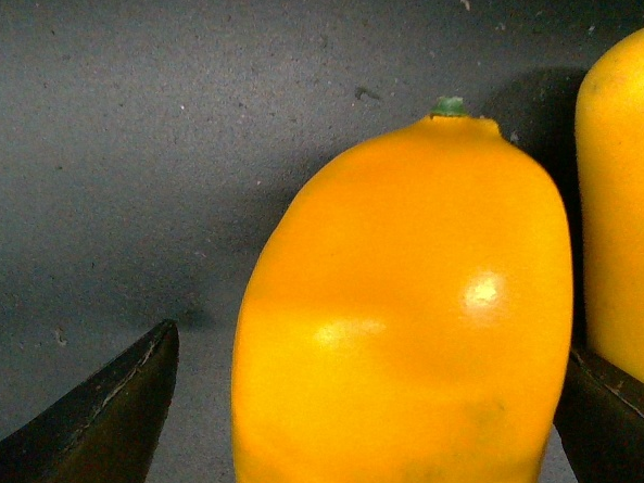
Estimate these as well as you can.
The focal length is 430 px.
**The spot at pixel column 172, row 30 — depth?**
91 millimeters

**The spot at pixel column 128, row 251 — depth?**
102 millimeters

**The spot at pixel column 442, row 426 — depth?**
64 millimeters

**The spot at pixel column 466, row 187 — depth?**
66 millimeters

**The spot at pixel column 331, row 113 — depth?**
96 millimeters

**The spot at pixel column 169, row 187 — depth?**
99 millimeters

